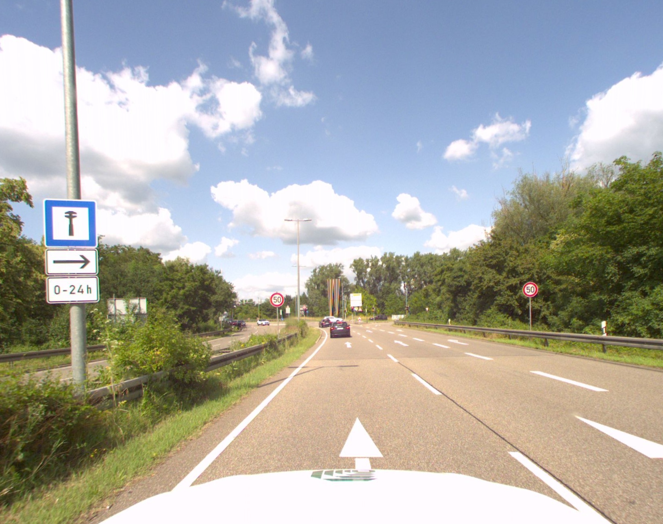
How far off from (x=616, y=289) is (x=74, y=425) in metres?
22.5

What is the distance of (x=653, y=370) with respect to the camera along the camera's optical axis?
34.4 ft

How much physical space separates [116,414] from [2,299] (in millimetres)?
26094

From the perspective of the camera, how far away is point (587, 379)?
898 cm

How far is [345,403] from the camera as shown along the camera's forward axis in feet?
22.9

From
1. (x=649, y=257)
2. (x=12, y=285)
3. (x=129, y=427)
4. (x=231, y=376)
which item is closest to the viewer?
(x=129, y=427)

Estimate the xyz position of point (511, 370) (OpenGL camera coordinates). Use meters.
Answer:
(5.15, -3.05, -10.82)

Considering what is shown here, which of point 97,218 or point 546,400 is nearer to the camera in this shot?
point 97,218

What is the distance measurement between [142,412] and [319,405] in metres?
2.87

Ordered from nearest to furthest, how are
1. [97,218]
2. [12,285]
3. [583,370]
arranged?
[97,218] → [583,370] → [12,285]

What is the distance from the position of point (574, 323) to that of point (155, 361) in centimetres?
2315

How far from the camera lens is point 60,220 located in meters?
5.21

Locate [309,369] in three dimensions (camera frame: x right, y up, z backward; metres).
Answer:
(-0.69, -3.36, -12.14)

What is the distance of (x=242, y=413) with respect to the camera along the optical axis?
20.7 ft

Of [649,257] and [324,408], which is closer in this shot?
[324,408]

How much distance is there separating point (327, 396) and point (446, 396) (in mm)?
2353

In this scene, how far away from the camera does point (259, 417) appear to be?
6.01m

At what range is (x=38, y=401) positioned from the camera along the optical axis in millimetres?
3769

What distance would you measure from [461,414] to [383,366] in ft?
21.8

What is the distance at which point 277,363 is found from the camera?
12931 millimetres

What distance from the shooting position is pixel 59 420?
12.7ft

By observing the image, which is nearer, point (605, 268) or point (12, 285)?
point (605, 268)

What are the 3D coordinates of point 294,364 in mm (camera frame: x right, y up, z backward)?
(-1308, -3638, -13783)
